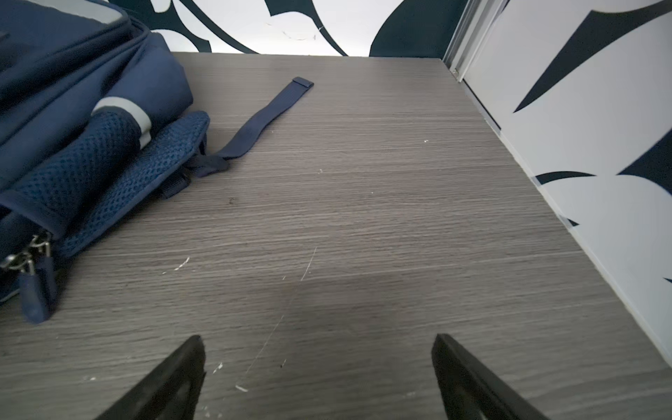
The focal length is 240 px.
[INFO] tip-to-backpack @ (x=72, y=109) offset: Left: 18 cm, up: 7 cm, forward: 12 cm.
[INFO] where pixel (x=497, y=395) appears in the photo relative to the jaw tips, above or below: Below.
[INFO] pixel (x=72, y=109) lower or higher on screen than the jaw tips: Higher.
